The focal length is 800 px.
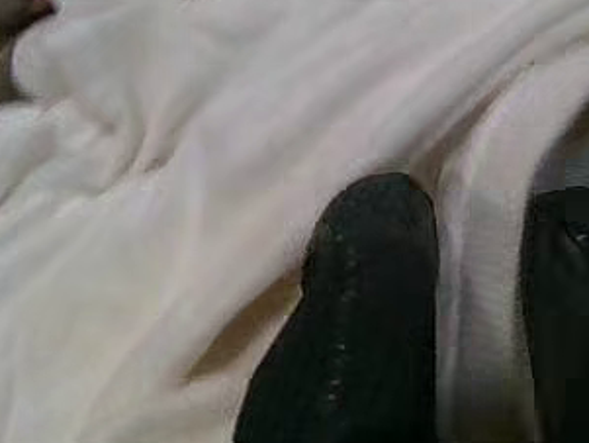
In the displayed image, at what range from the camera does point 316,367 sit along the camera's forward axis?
6.5 centimetres

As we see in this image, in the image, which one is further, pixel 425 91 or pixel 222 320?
pixel 222 320

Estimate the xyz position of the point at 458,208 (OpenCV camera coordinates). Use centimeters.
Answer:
(1.9, -0.1, 9.0)

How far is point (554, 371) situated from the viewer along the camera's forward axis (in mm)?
72

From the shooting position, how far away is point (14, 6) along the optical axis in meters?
0.275

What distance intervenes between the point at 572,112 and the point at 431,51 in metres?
0.035

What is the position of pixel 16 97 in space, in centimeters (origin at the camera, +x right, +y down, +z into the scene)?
(-8.7, -4.0, 26.4)

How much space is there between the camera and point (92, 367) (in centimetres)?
17.6

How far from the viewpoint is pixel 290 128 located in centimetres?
14.8

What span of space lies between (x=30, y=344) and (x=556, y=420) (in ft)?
0.472

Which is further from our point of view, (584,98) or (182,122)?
(182,122)

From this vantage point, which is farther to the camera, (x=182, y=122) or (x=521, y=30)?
(x=182, y=122)

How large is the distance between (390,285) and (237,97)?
0.350ft

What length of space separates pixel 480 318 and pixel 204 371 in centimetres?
6.8

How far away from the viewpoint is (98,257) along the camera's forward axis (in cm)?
18.5

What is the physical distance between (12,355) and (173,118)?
0.209ft

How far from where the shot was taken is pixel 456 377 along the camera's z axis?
84mm

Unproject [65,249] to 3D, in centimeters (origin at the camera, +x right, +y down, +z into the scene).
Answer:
(-5.2, 0.6, 19.5)

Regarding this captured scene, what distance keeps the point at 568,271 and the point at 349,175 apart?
0.046 meters

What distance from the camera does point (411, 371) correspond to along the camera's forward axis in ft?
0.216

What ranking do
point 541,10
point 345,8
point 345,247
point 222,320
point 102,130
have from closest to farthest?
point 345,247 < point 541,10 < point 222,320 < point 345,8 < point 102,130

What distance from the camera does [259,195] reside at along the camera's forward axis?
0.151m

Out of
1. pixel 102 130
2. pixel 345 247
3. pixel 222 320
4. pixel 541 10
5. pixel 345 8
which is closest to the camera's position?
pixel 345 247
